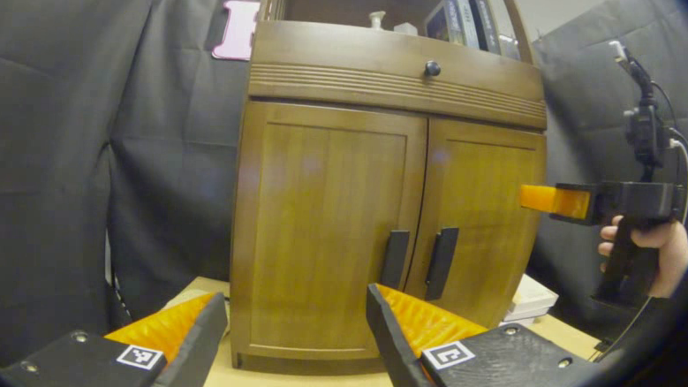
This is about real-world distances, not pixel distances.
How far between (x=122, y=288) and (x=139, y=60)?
1.16 meters

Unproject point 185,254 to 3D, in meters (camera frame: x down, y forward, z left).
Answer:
(0.297, 0.961, 0.599)

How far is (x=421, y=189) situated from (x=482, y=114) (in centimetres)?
19.8

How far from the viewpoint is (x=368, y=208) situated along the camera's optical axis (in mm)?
459

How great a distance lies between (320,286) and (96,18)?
1.25m

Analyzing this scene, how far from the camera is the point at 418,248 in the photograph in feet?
1.50

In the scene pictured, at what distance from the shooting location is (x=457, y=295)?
1.628 feet

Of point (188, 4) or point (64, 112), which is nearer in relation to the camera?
point (64, 112)

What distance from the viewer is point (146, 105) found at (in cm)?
84.6

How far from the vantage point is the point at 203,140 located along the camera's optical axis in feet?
3.07

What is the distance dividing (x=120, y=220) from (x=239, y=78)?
82.6cm

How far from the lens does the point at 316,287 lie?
466mm

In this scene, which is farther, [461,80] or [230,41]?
[230,41]

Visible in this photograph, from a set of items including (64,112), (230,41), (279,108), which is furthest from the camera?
(230,41)

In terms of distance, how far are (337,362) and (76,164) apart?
1.01m

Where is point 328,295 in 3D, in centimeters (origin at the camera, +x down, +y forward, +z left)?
(20.5, 47.1, 1.9)

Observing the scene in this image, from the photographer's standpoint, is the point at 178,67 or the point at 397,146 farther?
the point at 178,67

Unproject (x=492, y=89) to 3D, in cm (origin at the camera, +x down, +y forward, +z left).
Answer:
(-21.0, 46.3, -30.0)

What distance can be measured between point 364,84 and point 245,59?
30.84 inches

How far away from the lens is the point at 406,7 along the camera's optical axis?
792 mm

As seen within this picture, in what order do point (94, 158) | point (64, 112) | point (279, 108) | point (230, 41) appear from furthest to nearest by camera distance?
point (230, 41), point (94, 158), point (64, 112), point (279, 108)

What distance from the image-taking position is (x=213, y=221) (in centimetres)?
96.4

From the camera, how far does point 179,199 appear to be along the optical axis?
924 mm
